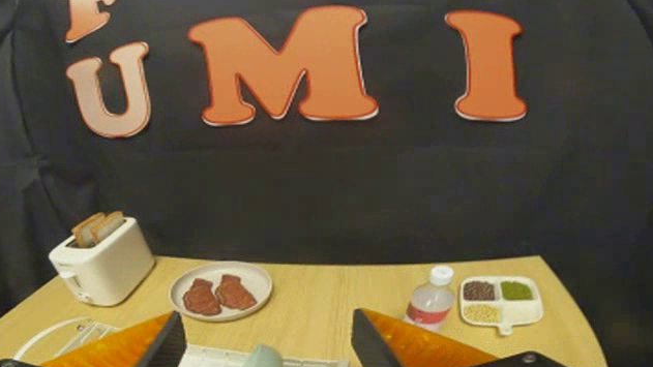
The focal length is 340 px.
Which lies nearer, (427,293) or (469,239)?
(427,293)

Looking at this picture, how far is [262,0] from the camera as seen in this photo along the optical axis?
50.8 cm

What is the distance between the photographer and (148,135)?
0.636m

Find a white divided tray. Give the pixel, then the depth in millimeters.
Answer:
(500, 301), 503 millimeters

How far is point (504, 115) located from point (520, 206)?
8.14 inches

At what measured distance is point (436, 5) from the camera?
0.483 metres

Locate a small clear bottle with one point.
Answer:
(432, 300)

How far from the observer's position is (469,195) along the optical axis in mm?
615

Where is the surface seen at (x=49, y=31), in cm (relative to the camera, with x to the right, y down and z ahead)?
(-64.5, -45.5, 54.3)

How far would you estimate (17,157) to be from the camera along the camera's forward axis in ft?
2.151

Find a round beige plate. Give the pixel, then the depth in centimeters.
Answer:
(219, 293), 55.6 centimeters

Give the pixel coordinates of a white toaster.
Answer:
(102, 262)

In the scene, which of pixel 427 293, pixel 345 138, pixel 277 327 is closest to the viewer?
pixel 427 293

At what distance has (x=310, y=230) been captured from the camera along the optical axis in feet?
2.200

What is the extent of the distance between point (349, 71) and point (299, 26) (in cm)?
12.3

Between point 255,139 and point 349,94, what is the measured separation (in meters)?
0.197

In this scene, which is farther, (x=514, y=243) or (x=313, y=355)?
(x=514, y=243)

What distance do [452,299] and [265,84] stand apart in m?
0.490

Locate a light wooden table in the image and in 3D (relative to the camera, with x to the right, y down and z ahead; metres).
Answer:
(310, 310), at (-0.019, 0.246, 0.537)

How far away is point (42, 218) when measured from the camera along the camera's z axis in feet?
2.402

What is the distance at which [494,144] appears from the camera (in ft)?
1.894

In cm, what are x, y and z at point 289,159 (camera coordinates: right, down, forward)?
(-6.8, -5.1, 62.5)
